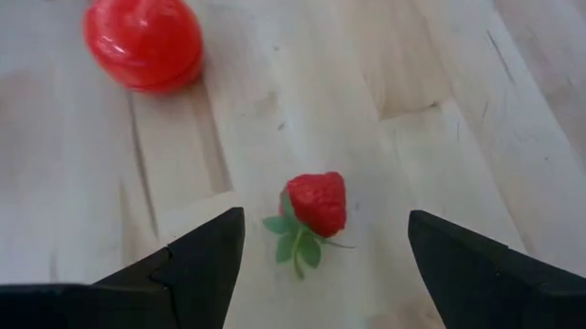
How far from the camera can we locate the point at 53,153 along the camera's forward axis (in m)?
0.172

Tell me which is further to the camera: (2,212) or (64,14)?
(64,14)

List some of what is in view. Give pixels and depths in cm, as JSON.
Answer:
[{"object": "red strawberry", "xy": [316, 205], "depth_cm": 13.0}]

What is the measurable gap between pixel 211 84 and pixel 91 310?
15.3cm

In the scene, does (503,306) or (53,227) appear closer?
(503,306)

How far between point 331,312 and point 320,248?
0.030m

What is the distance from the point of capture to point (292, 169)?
6.40 inches

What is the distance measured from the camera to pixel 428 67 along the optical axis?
172 mm

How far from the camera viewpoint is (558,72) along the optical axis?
6.59 inches

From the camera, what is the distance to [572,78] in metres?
0.166

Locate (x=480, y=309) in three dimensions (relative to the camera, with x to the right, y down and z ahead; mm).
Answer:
(44, 34, 70)

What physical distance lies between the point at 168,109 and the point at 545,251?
0.210 meters

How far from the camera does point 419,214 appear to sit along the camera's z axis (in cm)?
10.0

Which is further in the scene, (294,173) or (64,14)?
(64,14)

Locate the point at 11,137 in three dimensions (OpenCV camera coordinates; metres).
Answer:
(-0.159, -0.015, 0.176)

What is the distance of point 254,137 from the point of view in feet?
0.551

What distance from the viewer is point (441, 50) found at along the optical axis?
175 mm

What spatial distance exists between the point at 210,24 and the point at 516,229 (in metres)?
0.203
